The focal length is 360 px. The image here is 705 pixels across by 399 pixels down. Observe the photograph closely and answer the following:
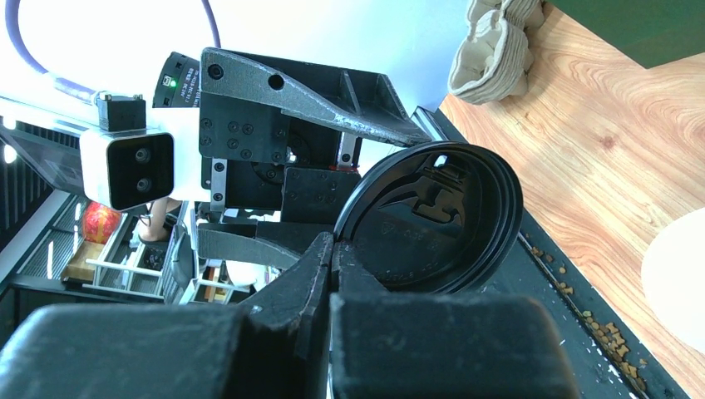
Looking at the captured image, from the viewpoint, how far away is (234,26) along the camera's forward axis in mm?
638

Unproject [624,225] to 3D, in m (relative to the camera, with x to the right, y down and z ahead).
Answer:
(0.271, 0.028, 0.347)

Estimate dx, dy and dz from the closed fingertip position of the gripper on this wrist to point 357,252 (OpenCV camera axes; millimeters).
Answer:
(9, 6, 7)

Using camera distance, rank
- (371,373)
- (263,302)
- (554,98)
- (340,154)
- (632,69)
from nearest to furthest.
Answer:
(371,373)
(263,302)
(340,154)
(632,69)
(554,98)

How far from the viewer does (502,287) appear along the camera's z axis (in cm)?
45.2

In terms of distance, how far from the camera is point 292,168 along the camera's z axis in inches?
8.63

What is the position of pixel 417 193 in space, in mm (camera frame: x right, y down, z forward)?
(31, -2, 159)

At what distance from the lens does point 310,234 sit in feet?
0.726

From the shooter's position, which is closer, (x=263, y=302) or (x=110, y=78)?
(x=263, y=302)

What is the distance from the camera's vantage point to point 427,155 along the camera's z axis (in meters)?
0.150

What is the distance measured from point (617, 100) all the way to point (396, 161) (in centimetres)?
38.2

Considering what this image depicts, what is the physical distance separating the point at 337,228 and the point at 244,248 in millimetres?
93

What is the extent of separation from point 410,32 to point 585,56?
13.14 inches

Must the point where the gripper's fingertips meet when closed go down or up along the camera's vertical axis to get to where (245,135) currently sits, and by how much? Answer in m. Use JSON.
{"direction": "up", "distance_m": 0.054}

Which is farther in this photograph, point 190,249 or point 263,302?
point 190,249

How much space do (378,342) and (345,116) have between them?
13.9 cm

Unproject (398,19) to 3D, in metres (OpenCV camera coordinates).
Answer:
(0.093, -0.334, 0.667)

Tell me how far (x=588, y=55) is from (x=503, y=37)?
103mm

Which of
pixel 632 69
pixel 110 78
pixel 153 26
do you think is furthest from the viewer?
pixel 110 78

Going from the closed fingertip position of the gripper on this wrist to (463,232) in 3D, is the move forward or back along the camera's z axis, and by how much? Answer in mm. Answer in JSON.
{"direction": "forward", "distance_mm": 29}

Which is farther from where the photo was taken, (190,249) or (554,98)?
(190,249)

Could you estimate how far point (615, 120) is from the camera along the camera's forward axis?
38.4cm

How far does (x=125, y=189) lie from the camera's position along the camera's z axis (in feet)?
0.641

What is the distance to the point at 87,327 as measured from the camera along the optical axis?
0.033 meters

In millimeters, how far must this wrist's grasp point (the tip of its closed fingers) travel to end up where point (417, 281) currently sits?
57

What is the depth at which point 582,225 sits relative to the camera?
1.263ft
